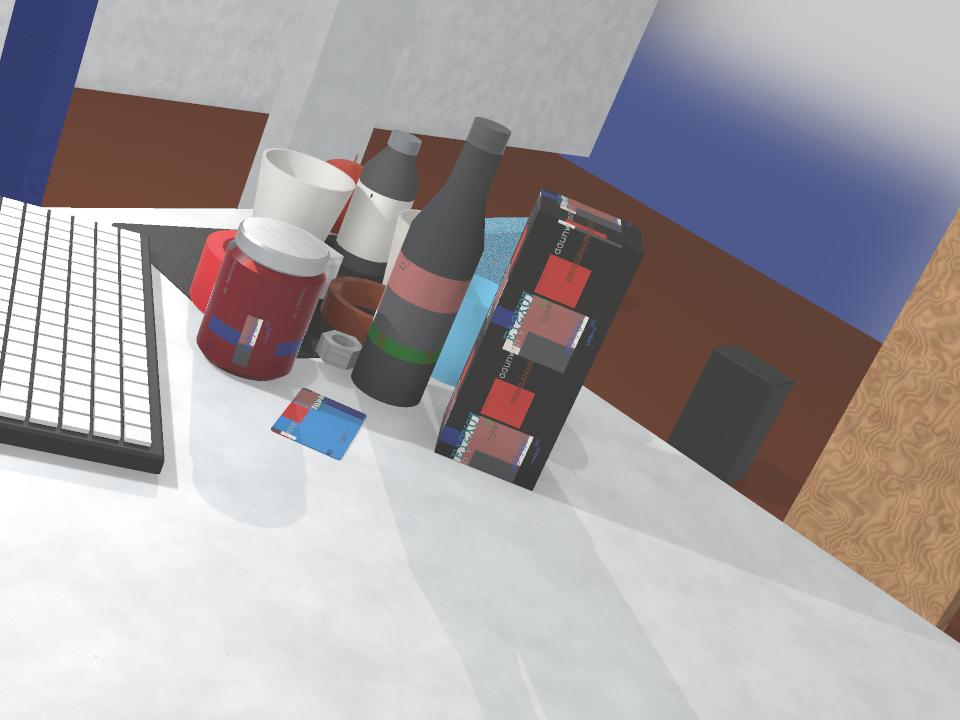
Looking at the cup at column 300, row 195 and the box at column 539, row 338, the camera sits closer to the box.
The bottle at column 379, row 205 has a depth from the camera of 1.250 meters.
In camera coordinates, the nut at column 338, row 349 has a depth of 1.057 meters.
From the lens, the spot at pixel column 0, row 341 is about 0.856 meters away.
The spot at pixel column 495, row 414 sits 0.981 meters from the camera.
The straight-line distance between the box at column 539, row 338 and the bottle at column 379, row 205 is 0.350 meters.
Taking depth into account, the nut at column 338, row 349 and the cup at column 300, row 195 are 0.191 meters apart.
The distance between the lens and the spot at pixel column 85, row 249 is 1.035 meters.
